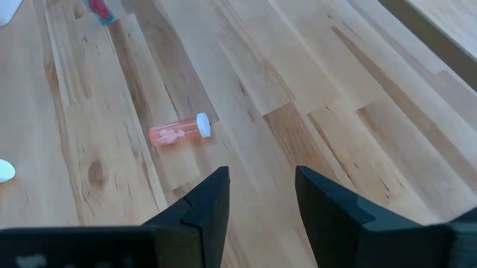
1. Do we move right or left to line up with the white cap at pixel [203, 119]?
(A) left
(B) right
A
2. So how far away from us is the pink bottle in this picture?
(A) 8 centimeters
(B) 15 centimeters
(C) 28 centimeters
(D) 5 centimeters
C
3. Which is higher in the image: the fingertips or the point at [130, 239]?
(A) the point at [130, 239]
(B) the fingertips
B
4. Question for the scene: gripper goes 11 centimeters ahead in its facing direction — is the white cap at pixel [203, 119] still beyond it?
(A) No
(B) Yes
B
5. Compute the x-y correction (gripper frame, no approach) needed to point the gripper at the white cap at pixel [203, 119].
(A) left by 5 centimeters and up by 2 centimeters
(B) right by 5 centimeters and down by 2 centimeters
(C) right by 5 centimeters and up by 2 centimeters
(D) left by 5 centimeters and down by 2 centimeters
D
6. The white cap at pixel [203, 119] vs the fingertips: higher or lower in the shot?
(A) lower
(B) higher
B
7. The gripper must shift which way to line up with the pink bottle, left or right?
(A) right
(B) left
B
